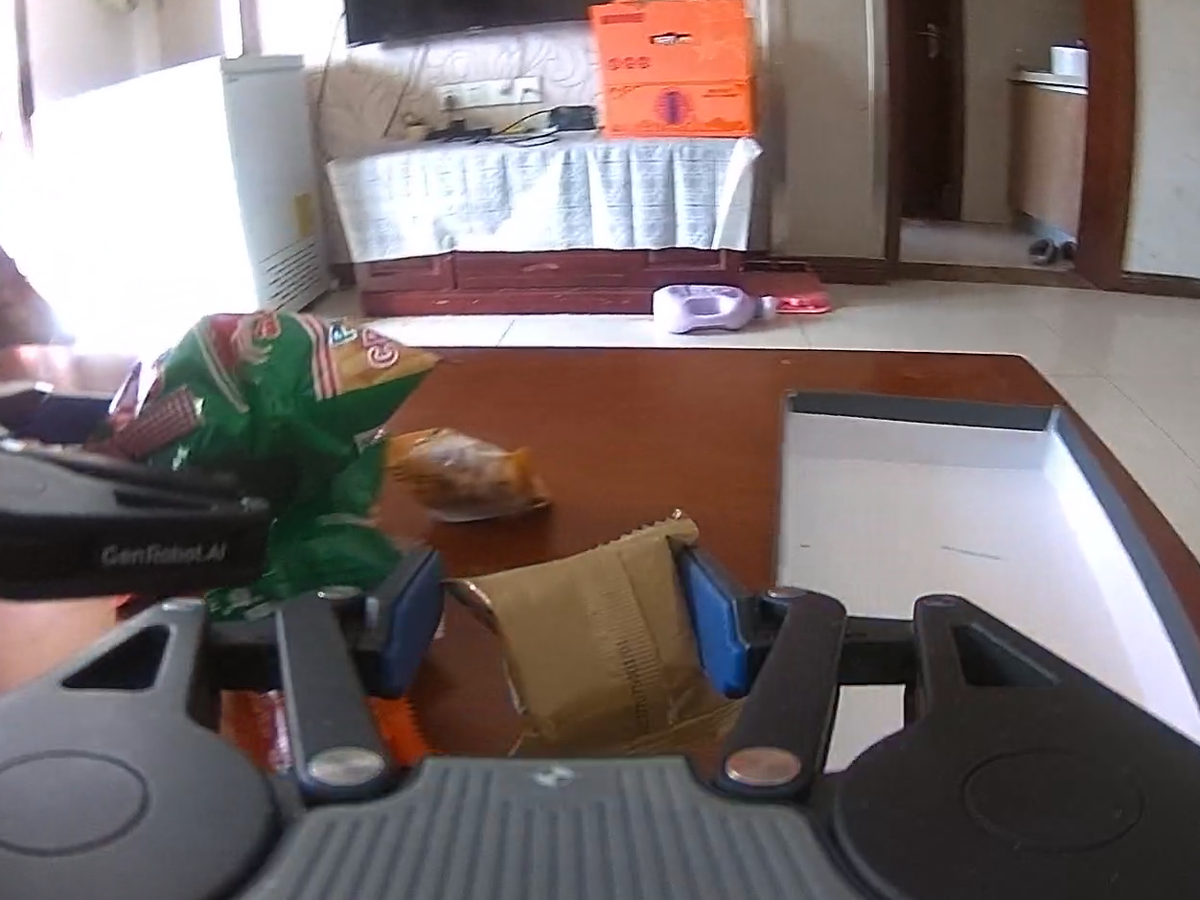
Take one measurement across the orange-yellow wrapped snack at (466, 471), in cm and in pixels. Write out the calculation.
Physical span ~ 4.7 cm
Edge pixels: (463, 434), (472, 520)
Span in the image = sqrt((472 - 463)**2 + (520 - 434)**2) = 86 px
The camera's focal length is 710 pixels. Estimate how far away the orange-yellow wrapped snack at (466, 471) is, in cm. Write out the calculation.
Distance = focal length * physical span / span in the image = 710 * 4.7 / 86 = 38.8 cm
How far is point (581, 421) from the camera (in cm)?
50.3
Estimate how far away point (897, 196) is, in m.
2.214
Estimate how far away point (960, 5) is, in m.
2.836
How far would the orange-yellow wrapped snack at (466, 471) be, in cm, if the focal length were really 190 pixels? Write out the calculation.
Distance = focal length * physical span / span in the image = 190 * 4.7 / 86 = 10.4 cm
